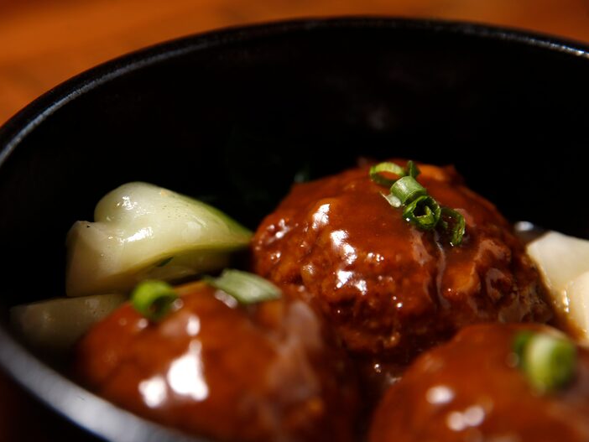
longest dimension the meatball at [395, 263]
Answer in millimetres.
52 mm
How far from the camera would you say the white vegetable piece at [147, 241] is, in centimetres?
24.0 cm
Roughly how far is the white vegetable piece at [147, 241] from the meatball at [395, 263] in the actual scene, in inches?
1.8 in
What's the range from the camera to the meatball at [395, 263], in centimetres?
22.7 cm
